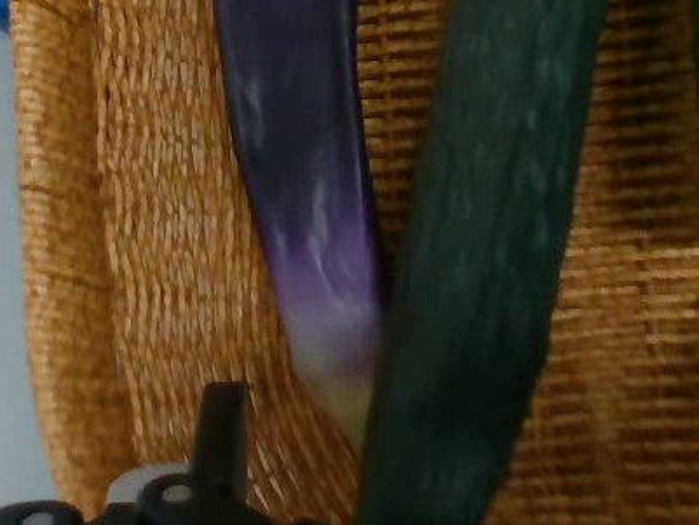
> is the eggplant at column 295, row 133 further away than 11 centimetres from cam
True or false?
true
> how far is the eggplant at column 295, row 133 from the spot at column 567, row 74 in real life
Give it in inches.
about 2.7 inches
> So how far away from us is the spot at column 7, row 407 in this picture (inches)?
about 17.0 inches
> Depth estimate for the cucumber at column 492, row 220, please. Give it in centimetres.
about 21.8 centimetres
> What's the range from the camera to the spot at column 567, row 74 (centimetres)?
about 22.2 centimetres
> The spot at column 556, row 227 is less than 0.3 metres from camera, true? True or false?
true
